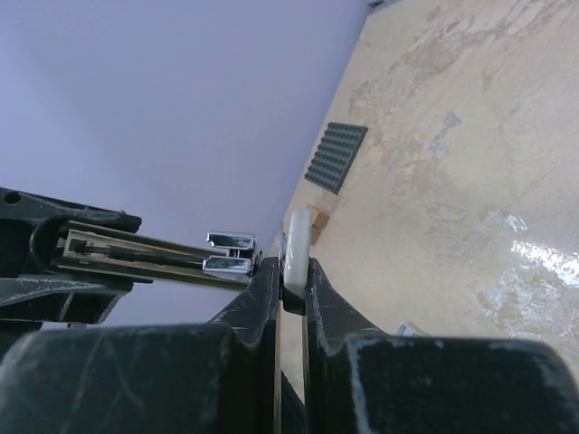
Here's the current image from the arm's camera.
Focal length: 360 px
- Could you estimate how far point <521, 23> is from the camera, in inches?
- 16.5 in
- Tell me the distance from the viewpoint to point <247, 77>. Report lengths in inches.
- 28.4 in
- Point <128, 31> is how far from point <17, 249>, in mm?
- 553 mm
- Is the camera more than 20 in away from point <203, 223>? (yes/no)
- yes
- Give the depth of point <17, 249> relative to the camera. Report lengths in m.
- 0.217 m
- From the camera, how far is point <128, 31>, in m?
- 0.621 m
